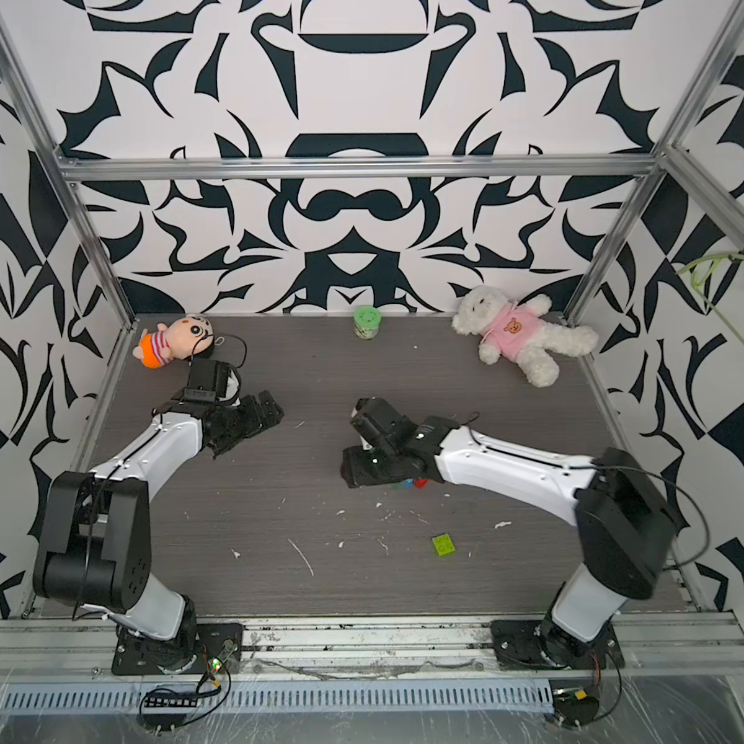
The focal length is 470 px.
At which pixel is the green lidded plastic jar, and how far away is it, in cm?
(367, 318), 115.5 cm
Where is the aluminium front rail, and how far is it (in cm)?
(671, 652), 75.1 cm
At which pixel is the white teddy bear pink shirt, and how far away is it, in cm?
(516, 332), 108.5 cm
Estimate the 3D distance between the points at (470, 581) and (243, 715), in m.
0.421
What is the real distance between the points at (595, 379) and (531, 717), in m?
0.756
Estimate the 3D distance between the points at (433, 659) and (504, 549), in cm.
23.6
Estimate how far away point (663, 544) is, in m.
0.479
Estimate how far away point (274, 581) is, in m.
0.829
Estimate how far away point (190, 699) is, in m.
0.734
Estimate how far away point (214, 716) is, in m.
0.699
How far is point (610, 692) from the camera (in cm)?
72.1
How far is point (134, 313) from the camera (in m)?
1.257
